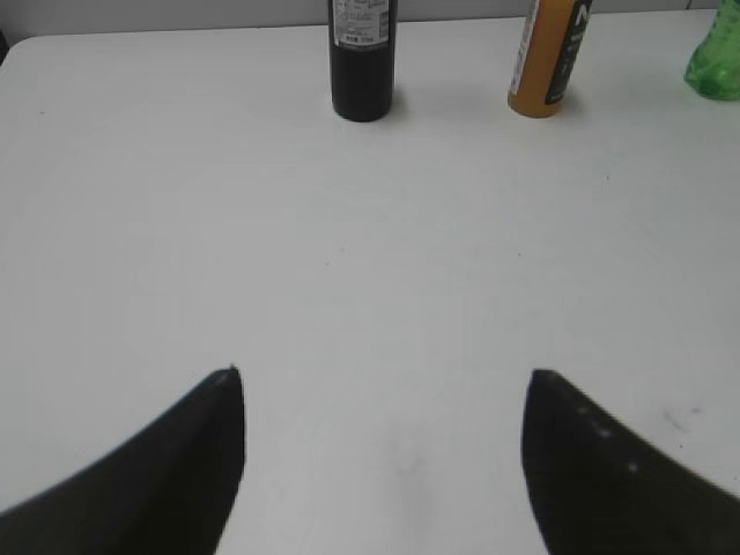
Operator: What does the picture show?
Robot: A mostly empty white tabletop with a black can, an orange can and a green bottle cut off at the top edge, and two dark gripper fingers at the bottom.
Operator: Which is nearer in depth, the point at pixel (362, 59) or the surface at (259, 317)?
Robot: surface at (259, 317)
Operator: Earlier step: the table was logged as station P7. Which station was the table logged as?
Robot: The table was logged as station P7.
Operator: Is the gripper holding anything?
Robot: No, it's empty.
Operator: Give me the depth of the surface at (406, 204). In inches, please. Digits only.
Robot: 19.4
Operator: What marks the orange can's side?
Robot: Dark band with white lettering.
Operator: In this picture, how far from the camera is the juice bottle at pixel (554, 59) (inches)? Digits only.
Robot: 20.7
